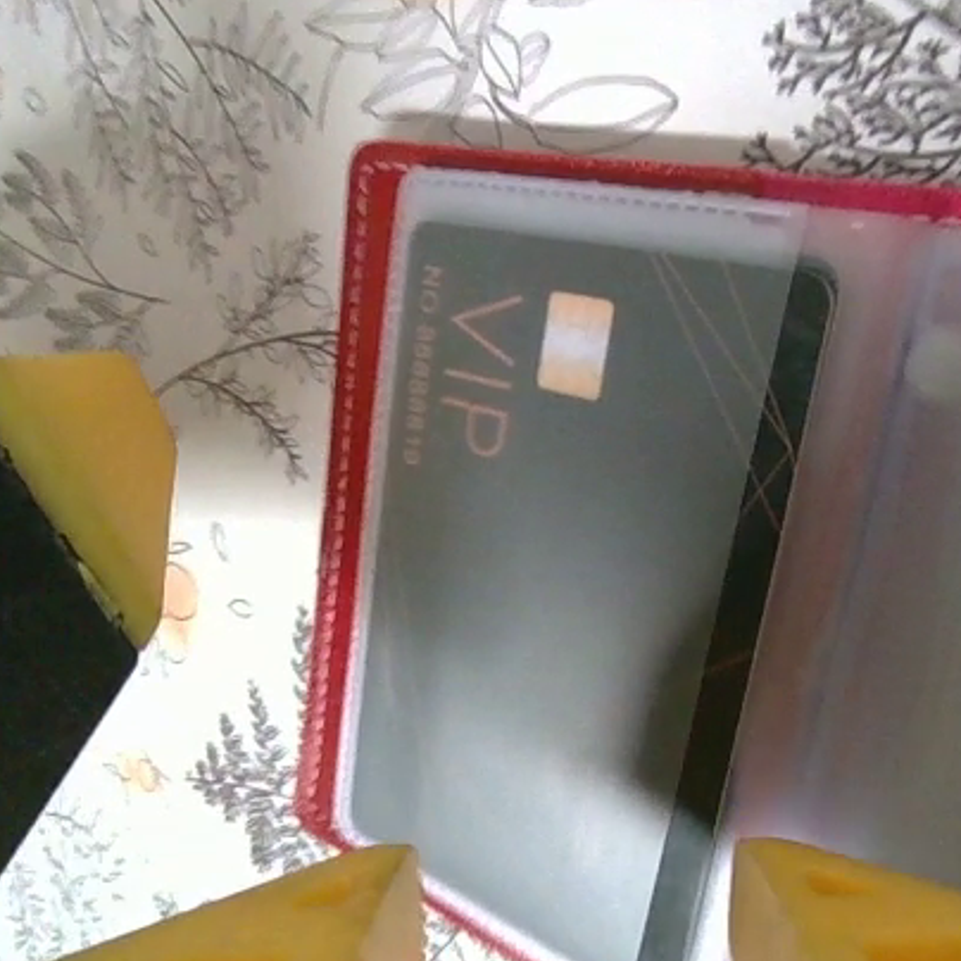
Horizontal direction the wallet near (869, 519) must be moved in the image to align with the gripper: left.
The horizontal direction the thin credit card near (598, 400) must move in the image to reach the wallet near (869, 519) is right.
